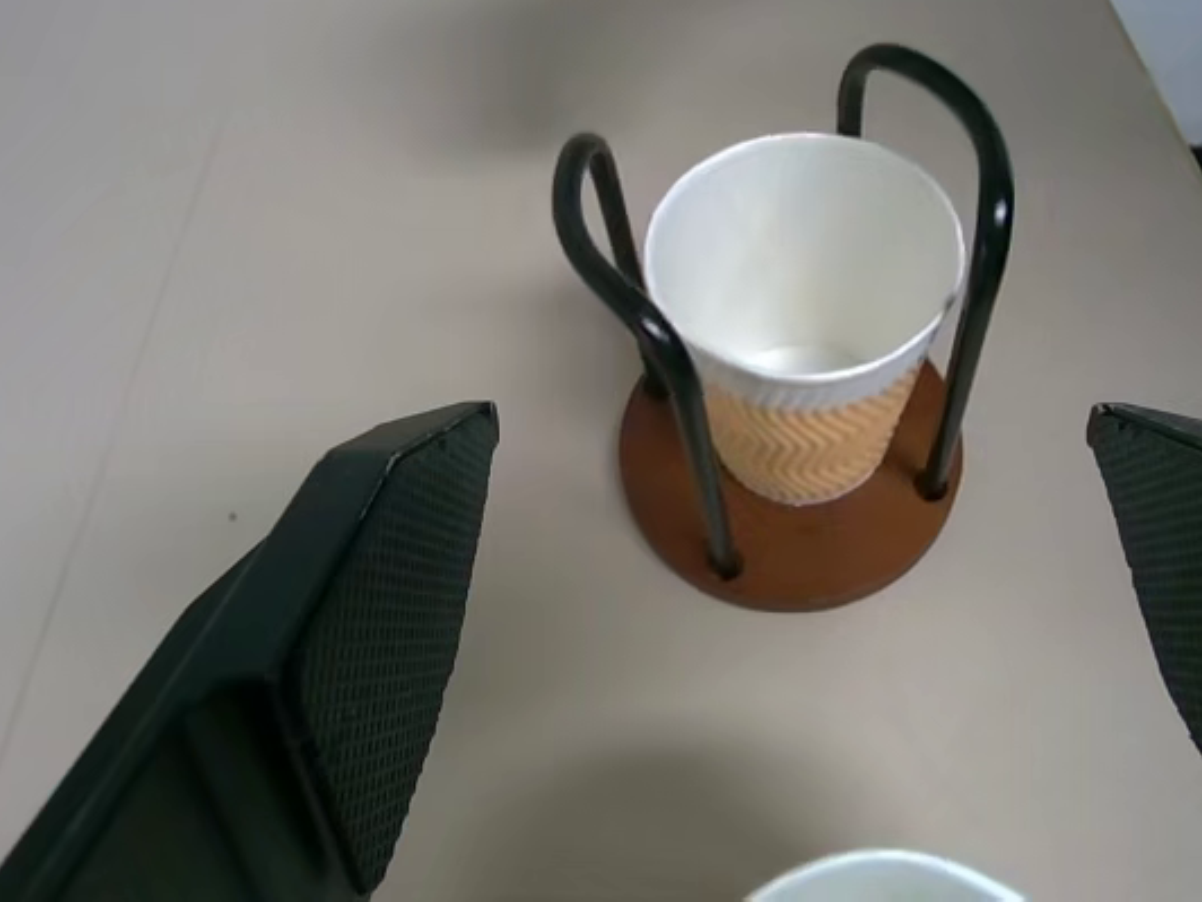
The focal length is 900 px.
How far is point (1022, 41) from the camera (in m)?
0.372
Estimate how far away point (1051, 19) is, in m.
0.377
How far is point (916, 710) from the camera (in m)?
0.243
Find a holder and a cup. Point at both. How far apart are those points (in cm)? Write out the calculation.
Holder: at (755, 552), depth ≈ 25.6 cm
Cup: at (805, 252), depth ≈ 24.9 cm
Difference across the image ≈ 8.6 cm
Depth difference = 25.6 − 24.9 = 0.7 cm
Straight-line distance = √(difference across the image² + depth difference²) = √(8.6² + 0.7²) = 8.6 cm
